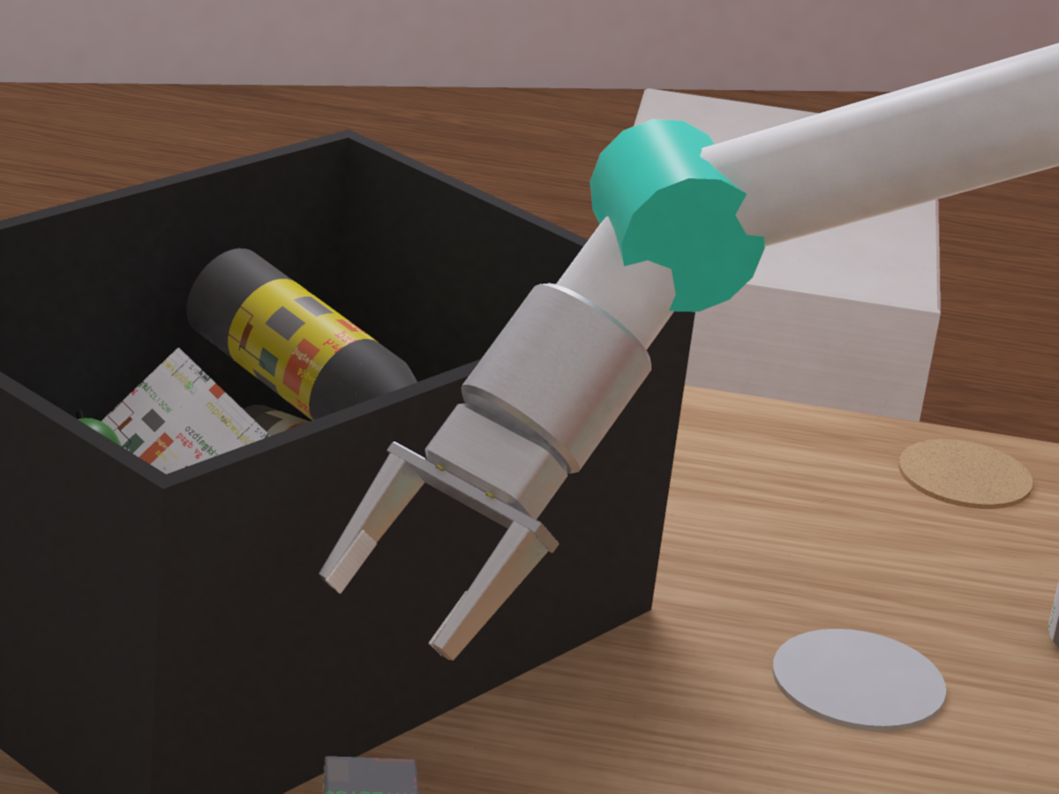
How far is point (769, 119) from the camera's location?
2912 millimetres

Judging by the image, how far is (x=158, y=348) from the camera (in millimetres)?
1557

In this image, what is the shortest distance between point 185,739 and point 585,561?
306 millimetres

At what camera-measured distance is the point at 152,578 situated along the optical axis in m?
1.205

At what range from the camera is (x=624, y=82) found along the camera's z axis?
4.655 meters

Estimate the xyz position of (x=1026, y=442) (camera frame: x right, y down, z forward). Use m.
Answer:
(0.363, 0.033, 1.813)

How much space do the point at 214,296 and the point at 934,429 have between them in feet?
1.935

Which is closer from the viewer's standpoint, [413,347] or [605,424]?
[605,424]

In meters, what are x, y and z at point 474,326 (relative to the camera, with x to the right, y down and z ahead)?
(-0.035, -0.045, 1.577)

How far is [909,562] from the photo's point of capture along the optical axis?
64.45 inches

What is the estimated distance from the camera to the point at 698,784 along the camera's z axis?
1388 millimetres

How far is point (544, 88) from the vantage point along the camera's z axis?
4.616 m

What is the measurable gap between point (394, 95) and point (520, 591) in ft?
10.314

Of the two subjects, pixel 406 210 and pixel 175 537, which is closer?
pixel 175 537

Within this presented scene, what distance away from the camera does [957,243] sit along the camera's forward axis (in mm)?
4148

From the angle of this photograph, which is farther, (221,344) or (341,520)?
(221,344)

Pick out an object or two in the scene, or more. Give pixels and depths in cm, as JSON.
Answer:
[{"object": "coaster", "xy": [965, 474], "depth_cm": 175.0}]

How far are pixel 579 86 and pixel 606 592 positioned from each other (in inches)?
126.35
